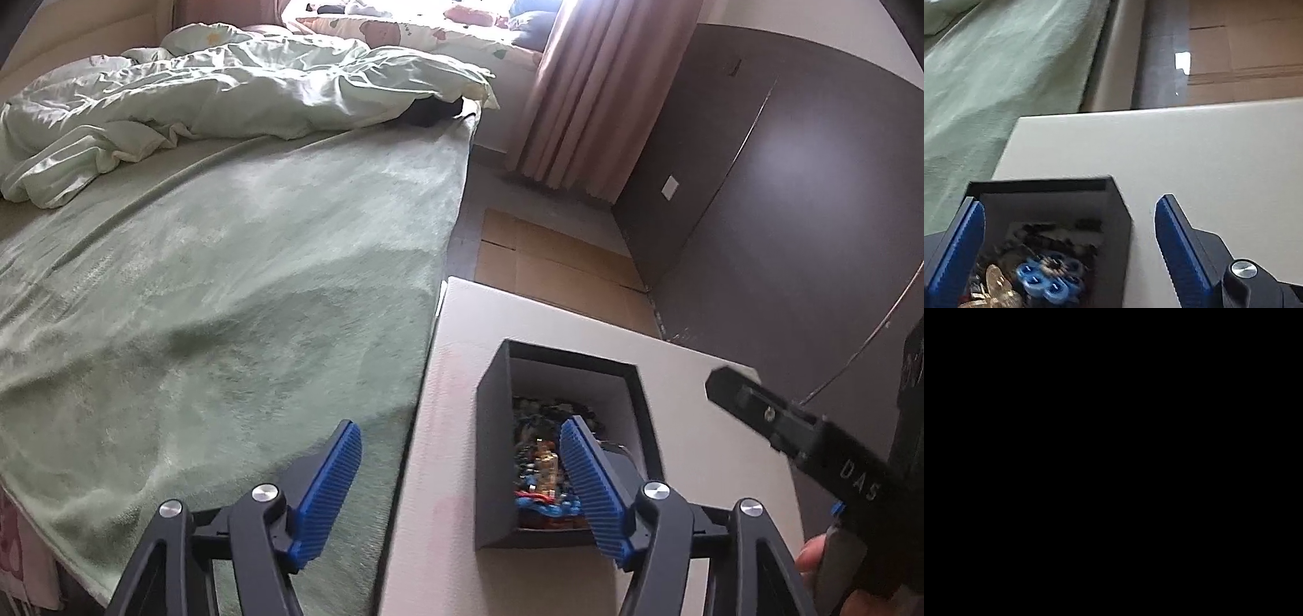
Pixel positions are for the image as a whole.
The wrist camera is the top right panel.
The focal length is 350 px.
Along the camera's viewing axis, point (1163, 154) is 28 centimetres out.
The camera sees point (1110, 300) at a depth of 18 centimetres.
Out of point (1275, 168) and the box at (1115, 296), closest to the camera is the box at (1115, 296).
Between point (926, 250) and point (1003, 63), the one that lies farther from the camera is point (1003, 63).
